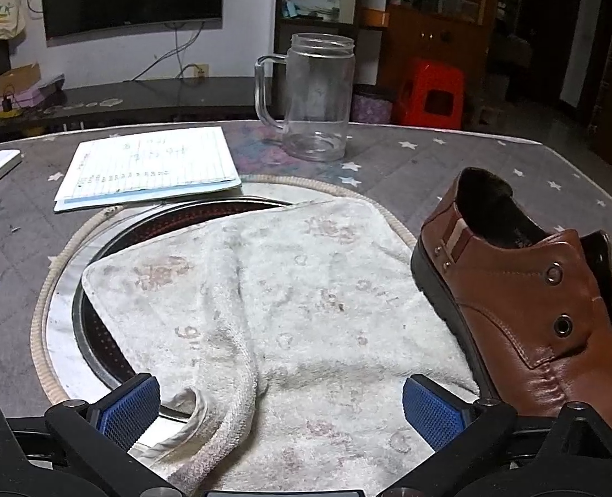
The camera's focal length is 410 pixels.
[INFO] distance between the brown leather shoe seen at <542, 316> and the round hot plate seen at <101, 337> (metres): 0.273
[INFO] Distance (pixel <332, 376>, the white towel seen at <283, 316>) (metres): 0.059
[INFO] the brown leather shoe seen at <542, 316> camera range (metres): 0.199
[INFO] spatial distance pixel <80, 118> to pixel <392, 6> (metres): 1.778
[INFO] pixel <367, 4> ↔ pixel <413, 207> distance (metres): 2.042
[INFO] pixel <367, 4> range from camera (metres): 1.963
